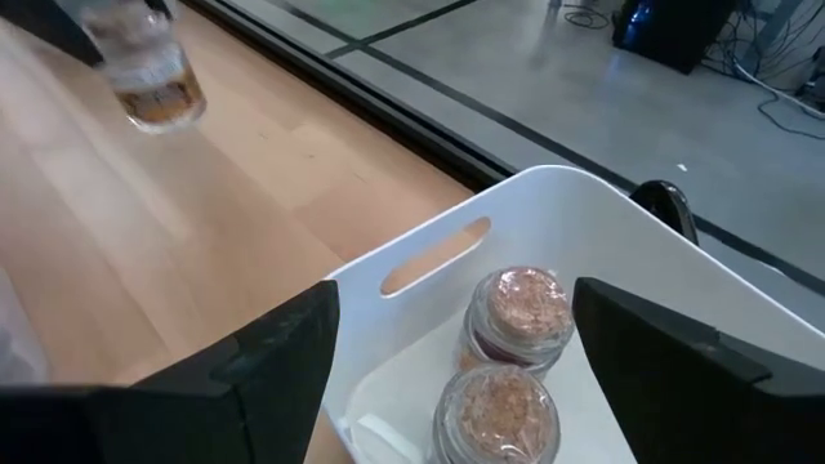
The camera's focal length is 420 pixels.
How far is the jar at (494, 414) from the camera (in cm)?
13.5
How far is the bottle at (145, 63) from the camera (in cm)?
21.0
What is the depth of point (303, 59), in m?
0.370
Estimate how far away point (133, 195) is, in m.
0.267
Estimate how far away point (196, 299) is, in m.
0.221
